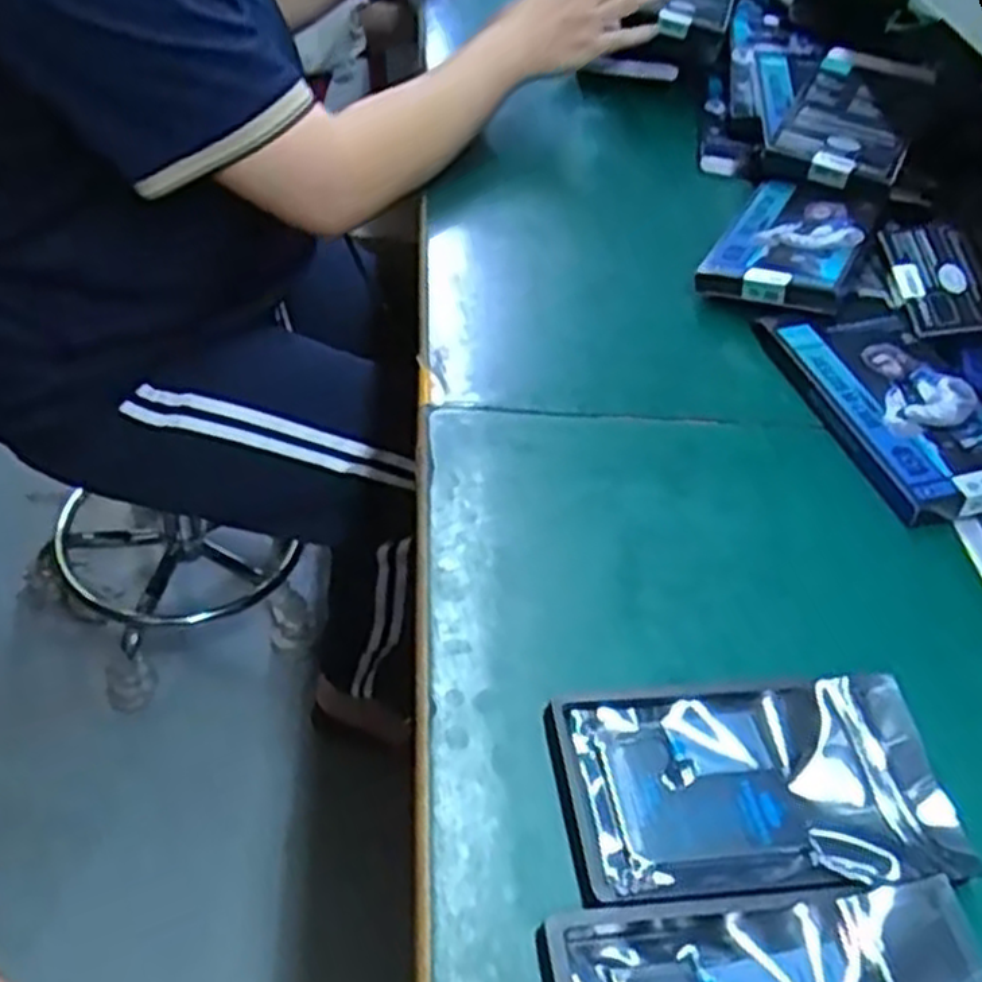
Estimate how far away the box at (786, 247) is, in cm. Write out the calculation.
Edge pixels: (711, 247), (854, 273)
Physical size ≈ 10.4 cm
Size in the image = √((854 − 711)² + (273 − 247)²) = 145 px
Focal length ≈ 1000 px
Distance from the camera = focal length × physical size / size in the image = 1000 × 10.4 / 145 = 71.7 cm
